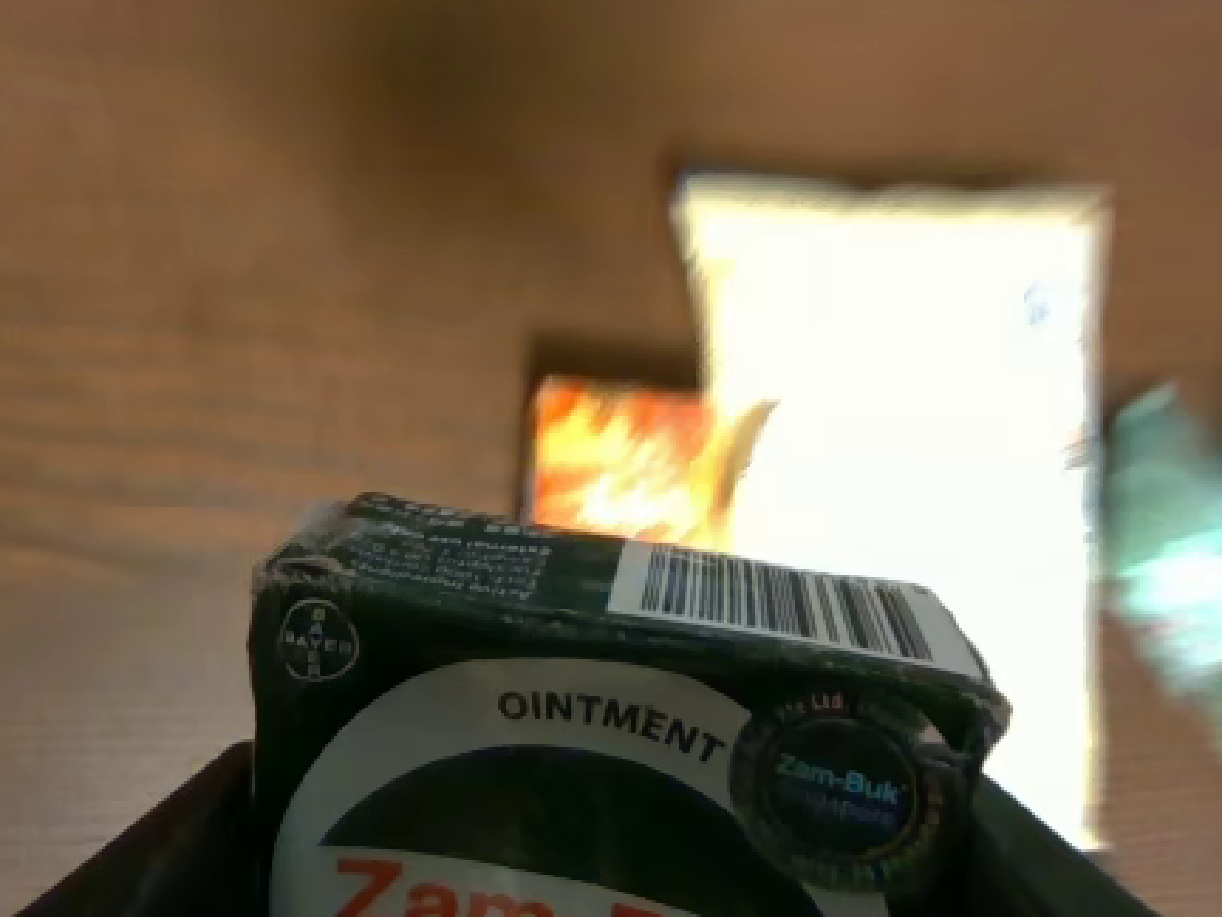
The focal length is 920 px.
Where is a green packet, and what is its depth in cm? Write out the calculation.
Position in the image: (620, 745)
Edge pixels: (255, 736), (993, 740)
Size in pixels = √((993 - 255)² + (740 - 736)²) = 738 px
Real size ≈ 5.8 cm
Distance = focal length × real size / size in pixels = 920 × 5.8 / 738 = 7.2 cm
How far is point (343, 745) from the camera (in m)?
0.07
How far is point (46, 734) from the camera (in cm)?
25.2
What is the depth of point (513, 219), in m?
0.27
